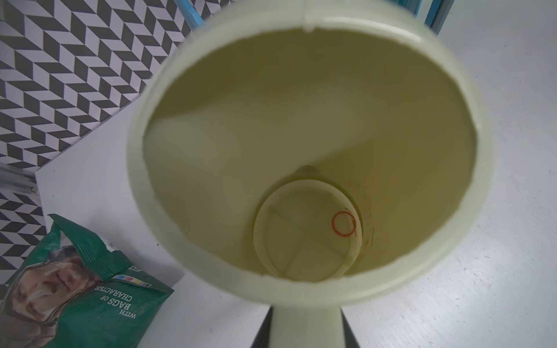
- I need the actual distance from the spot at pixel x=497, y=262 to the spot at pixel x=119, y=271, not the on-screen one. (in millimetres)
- Around 462 mm
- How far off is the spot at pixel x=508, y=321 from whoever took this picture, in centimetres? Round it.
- Around 21 cm
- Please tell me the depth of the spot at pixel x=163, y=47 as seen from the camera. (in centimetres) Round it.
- Around 41 cm
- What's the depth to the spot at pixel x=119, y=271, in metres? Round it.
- Around 0.25 m
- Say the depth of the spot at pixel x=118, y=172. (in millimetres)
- Around 359 mm
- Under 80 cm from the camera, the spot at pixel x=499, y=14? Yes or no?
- Yes
